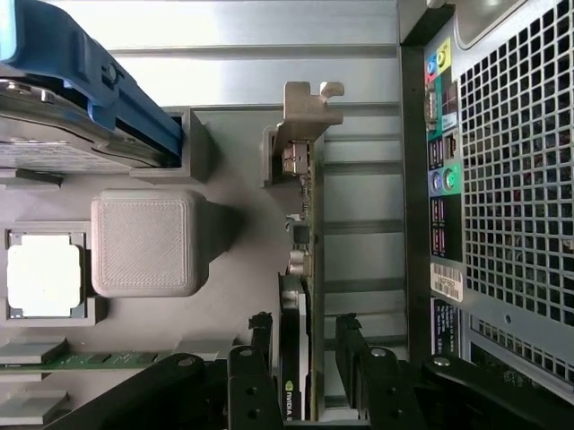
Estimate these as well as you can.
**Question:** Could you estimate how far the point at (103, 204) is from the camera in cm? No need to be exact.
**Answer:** 9 cm

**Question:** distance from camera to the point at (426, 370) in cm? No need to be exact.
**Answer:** 10 cm

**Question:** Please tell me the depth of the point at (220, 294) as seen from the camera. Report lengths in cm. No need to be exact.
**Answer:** 23 cm

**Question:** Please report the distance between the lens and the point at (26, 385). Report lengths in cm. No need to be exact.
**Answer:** 23 cm

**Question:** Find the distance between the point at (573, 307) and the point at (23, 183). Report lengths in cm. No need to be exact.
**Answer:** 28 cm

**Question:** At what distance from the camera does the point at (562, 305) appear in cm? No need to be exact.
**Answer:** 12 cm

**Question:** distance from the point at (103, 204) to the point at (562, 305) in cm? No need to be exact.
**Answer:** 15 cm

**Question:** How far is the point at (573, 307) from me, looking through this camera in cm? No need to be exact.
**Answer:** 12 cm

